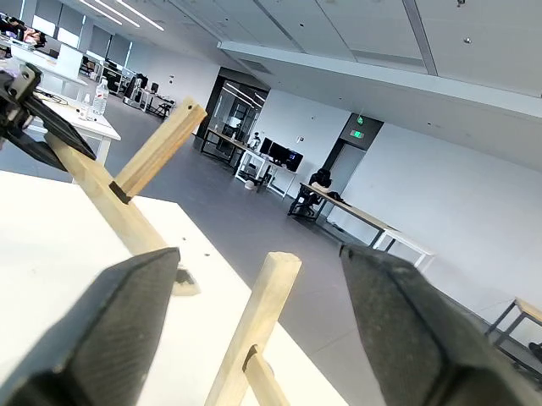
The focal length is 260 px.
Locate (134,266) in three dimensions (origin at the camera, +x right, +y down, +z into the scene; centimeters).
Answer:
(-3.7, 1.2, 7.2)

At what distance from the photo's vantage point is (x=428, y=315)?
60 mm

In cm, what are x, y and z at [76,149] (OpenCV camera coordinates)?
(-21.1, -8.4, 28.6)

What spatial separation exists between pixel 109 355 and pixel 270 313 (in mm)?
177

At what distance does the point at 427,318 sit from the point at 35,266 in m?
0.51

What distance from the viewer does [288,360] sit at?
17.87 inches

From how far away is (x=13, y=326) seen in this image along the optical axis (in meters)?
0.30

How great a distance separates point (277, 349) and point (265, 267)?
0.32m

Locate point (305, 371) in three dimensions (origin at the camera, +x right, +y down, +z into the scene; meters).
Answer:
(0.067, 0.258, 0.450)

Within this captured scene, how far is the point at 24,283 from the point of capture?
353mm

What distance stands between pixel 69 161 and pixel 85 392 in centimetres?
30.2

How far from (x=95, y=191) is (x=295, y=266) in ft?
0.72

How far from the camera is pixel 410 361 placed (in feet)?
0.20

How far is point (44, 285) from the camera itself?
36.5cm

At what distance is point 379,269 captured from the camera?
0.07 m

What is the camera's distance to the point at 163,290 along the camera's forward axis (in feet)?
0.29

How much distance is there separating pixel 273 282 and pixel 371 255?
143 mm

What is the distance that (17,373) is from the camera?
0.153 feet
